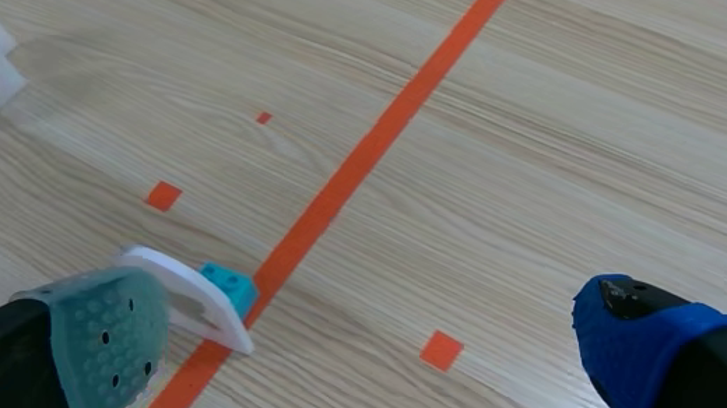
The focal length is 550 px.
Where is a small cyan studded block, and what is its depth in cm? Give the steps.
Location: (238, 285)
Opposite edges: (214, 263), (250, 303)
Size in the image = sqrt((250 - 214)^2 + (303 - 263)^2) = 54 px
Real size ≈ 3.2 cm
Depth = focal length * real size / size in the image = 550 * 3.2 / 54 = 32.6 cm
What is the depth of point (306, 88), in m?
0.408
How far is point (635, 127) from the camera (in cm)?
38.9
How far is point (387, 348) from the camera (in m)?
0.318
